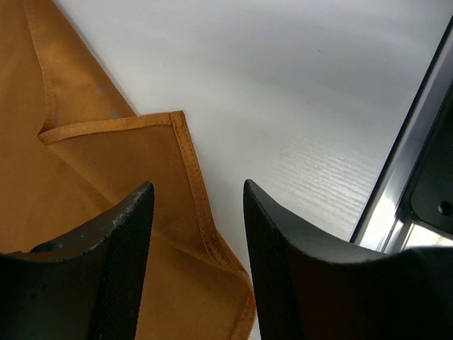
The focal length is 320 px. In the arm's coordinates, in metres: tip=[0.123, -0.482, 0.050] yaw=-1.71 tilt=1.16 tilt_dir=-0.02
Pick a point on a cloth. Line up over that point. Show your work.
Cloth: at (43, 145)
Spot straight below the gripper: (213, 195)
Gap right in the image ~ -0.124 m
Gap up in the image ~ 0.039 m
Image right, in the arm's axes = (cos(yaw), sin(yaw)) = (cos(-1.71), sin(-1.71)) = (-0.139, -0.990)
Image up, in the arm's axes = (-sin(yaw), cos(yaw)) = (0.990, -0.139)
Move = gap right * image right + gap up * image up = -0.124 * (-0.139, -0.990) + 0.039 * (0.990, -0.139) = (0.056, 0.117) m
Goal = tip + move = (0.123, -0.482) + (0.056, 0.117) = (0.179, -0.365) m
Length of the move = sqrt(0.056**2 + 0.117**2) = 0.130 m
Lined up before the move (within 0.02 m)? 0.130 >= 0.02, so no
